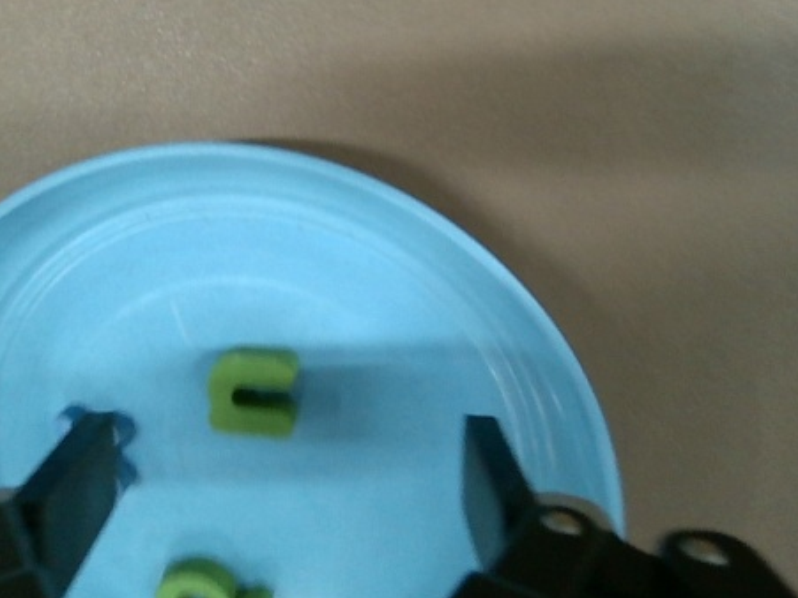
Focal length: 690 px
gripper has to go left to reach the bright blue round plate at <99, 291>?
A: No B: Yes
=> B: Yes
How far forward, along the gripper's axis, is the bright blue round plate at <99, 291> from the tips of the jaws?
A: 33mm B: 7mm C: 16mm D: 3mm
=> A: 33mm
up/down in my cam frame to face the bright blue round plate at <99, 291>
A: down B: up
=> B: up
